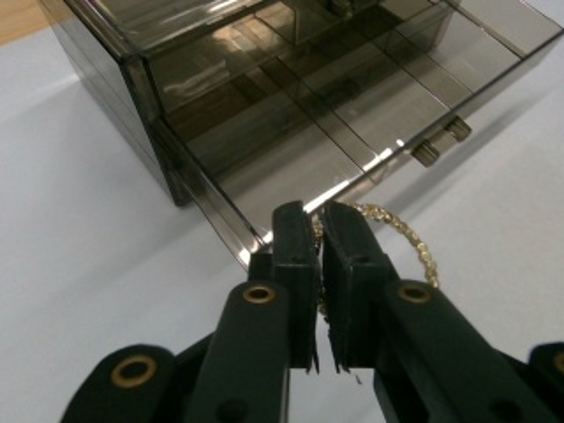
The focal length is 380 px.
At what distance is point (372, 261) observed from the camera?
78 mm

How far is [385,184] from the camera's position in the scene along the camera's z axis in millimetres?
236

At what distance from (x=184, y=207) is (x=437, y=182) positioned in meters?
0.155

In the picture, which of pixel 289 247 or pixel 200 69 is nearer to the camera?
pixel 289 247

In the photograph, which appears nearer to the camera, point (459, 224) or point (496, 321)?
point (496, 321)

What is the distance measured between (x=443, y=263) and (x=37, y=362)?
8.34 inches

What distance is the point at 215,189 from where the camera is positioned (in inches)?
6.06

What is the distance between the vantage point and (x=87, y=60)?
18.7 centimetres

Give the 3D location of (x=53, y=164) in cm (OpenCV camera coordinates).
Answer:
(-14.1, -2.9, 23.2)

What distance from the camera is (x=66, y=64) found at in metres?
0.274

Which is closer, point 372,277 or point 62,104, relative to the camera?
point 372,277

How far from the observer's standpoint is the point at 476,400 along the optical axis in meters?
0.049

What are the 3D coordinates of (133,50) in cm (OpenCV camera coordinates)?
(-5.2, -5.7, 13.2)

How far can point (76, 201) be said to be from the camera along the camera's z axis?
0.220 meters

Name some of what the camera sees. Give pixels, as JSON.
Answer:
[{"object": "gold bracelet", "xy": [422, 251]}]

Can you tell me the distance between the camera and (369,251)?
82 mm

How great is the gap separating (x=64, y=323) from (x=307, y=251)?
0.161 m

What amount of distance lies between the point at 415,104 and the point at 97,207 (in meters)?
0.219
